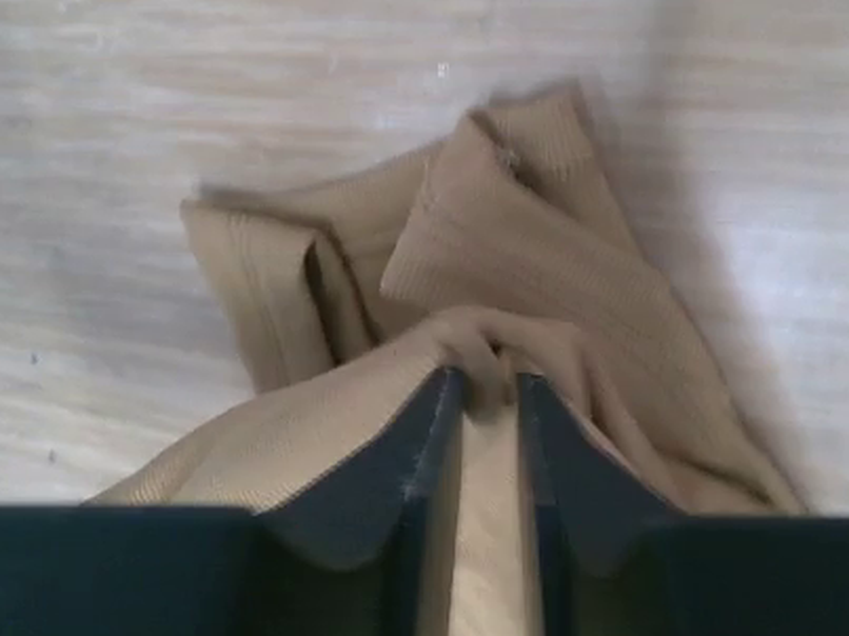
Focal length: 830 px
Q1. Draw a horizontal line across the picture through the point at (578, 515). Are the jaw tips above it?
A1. yes

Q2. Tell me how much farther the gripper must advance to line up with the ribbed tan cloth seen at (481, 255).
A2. 7 cm

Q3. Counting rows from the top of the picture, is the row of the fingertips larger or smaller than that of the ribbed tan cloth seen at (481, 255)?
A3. larger

